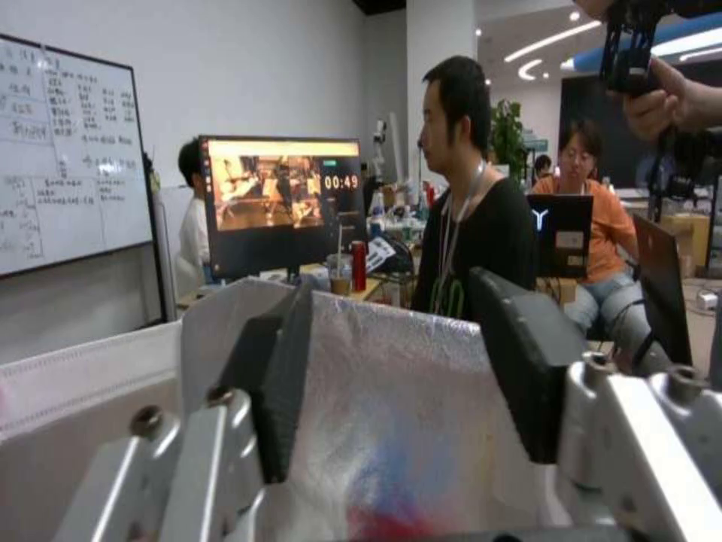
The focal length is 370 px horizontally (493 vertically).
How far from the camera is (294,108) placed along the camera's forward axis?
426.9cm

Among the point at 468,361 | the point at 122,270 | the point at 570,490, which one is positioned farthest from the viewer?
the point at 122,270

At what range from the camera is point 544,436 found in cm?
8.1

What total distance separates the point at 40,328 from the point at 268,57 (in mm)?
2700

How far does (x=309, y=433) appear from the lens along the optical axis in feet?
1.106

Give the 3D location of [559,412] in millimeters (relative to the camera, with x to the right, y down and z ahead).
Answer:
(44, 22, 80)

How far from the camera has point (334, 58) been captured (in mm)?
5077

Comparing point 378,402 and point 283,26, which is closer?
point 378,402

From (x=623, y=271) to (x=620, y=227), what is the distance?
17.2 centimetres

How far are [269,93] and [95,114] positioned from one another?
1919 millimetres

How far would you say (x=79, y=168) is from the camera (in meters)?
2.102

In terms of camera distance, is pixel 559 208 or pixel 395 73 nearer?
pixel 559 208

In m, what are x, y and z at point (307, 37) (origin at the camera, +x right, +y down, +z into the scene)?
(-0.612, -2.188, 4.443)

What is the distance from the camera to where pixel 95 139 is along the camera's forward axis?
2.180m

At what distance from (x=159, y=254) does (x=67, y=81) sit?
0.975 m

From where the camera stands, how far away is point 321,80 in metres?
4.782

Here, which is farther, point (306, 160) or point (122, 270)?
point (122, 270)

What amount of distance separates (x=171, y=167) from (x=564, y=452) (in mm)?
3142

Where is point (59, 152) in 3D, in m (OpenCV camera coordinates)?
(-1.645, -0.515, 2.000)

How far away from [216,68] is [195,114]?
416 millimetres

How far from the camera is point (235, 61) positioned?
3341 mm

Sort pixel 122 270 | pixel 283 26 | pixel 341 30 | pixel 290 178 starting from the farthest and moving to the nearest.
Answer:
1. pixel 341 30
2. pixel 283 26
3. pixel 122 270
4. pixel 290 178

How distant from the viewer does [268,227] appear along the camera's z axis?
4.381 ft
